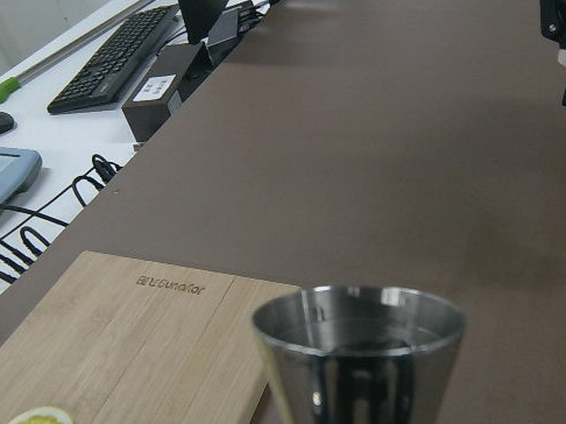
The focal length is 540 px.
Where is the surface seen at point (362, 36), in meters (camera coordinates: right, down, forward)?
(0.123, -0.270, 0.836)

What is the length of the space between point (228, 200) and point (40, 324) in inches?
8.57

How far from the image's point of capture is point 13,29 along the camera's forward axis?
2269 millimetres

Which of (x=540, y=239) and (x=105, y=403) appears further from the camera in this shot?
(x=540, y=239)

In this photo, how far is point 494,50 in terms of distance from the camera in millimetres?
720

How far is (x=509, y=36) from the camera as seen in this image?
742mm

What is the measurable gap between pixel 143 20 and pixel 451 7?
755mm

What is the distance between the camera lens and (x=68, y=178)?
889 mm

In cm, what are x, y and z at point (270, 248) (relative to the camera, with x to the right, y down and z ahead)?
(-1.2, 3.5, 52.1)

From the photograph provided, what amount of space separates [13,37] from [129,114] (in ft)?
5.658

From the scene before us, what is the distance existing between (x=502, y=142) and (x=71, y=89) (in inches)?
33.93

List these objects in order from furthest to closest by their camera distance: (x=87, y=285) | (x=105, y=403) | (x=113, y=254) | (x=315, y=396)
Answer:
(x=113, y=254) > (x=87, y=285) > (x=105, y=403) > (x=315, y=396)

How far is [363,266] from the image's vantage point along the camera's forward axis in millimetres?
479

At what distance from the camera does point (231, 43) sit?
41.82 inches

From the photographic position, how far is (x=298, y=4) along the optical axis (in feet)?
3.249

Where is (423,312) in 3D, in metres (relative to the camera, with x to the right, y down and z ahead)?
(0.033, 0.024, 0.125)

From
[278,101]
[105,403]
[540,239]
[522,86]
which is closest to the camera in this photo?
[105,403]

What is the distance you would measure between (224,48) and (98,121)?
273 millimetres

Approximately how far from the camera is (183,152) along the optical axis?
68.8 cm

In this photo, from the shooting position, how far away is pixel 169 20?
129.3 cm

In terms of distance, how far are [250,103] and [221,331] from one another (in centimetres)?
39.6

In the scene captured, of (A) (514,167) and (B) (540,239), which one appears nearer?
(B) (540,239)
